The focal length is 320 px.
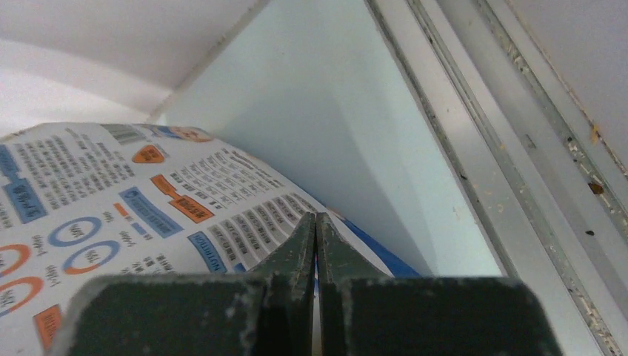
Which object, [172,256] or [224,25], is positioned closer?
[172,256]

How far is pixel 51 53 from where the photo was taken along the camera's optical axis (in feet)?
1.046

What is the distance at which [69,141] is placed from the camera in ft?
0.709

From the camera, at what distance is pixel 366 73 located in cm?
25.6

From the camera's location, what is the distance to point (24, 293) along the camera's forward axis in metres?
0.137

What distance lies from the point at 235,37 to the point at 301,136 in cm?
15.0

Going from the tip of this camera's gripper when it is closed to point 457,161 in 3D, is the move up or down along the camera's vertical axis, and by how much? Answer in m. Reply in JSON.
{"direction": "up", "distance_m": 0.030}

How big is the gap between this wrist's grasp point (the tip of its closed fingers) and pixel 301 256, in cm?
5.8

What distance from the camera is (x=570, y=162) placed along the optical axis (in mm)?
215

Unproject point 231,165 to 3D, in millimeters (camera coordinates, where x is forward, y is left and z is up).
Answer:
(234, 63, 9)

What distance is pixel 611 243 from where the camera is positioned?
0.659 ft

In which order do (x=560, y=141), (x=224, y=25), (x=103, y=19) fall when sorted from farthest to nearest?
(x=224, y=25) > (x=103, y=19) > (x=560, y=141)

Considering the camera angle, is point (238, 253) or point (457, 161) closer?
point (238, 253)

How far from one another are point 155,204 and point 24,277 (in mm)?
67

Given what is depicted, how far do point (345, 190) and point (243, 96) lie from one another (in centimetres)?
15.7

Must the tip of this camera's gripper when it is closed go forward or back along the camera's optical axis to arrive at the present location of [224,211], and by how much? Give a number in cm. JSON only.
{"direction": "forward", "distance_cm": 3.8}

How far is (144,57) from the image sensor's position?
362 mm

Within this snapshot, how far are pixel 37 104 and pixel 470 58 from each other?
464 mm

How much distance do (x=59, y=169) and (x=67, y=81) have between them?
22.1 centimetres

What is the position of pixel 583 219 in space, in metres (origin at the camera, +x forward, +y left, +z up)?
(0.208, -0.176, -0.027)

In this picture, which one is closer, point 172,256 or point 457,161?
point 172,256

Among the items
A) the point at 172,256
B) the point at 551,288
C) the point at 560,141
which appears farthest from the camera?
the point at 560,141

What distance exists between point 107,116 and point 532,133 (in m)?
0.482

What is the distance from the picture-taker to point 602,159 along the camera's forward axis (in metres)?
0.207

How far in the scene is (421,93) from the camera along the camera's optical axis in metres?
0.233

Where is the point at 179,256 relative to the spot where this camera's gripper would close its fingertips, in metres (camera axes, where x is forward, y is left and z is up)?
(0.006, 0.066, -0.020)

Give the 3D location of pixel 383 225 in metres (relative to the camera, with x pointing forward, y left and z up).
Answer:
(0.242, -0.051, -0.036)
